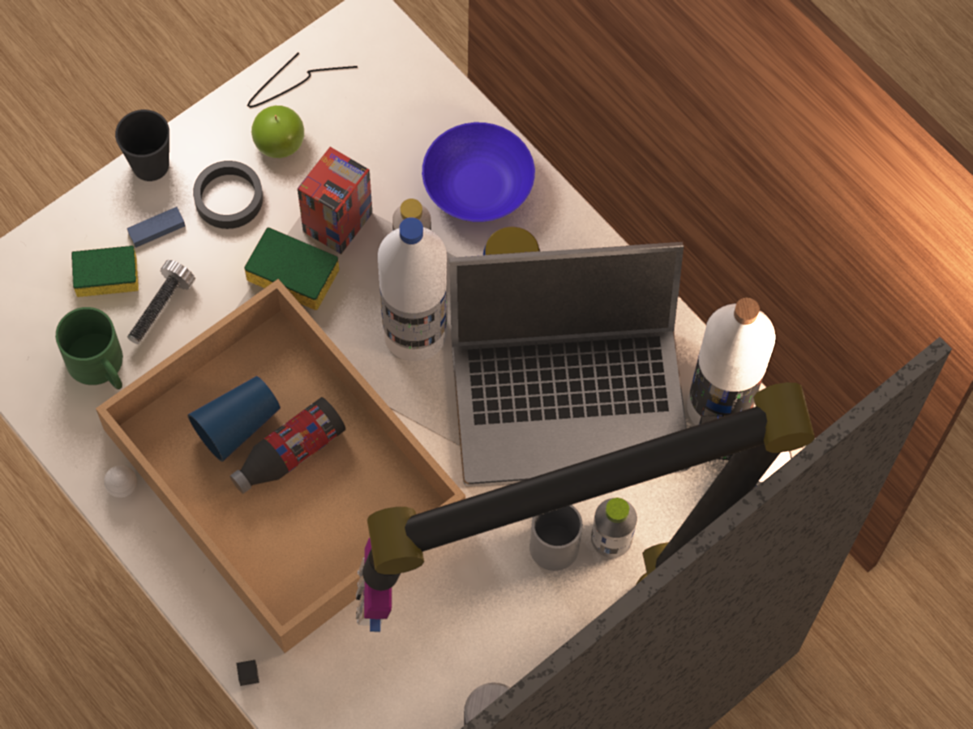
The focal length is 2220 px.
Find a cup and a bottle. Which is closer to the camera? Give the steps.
Cup: at (145, 143), depth ~ 313.5 cm
Bottle: at (730, 360), depth ~ 277.1 cm
Comparison: 277.1 < 313.5
Closer: bottle
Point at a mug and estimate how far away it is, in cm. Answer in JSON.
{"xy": [556, 538], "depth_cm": 292.1}
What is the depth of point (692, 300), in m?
3.581
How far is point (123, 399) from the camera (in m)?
2.922
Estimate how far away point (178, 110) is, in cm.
403.7
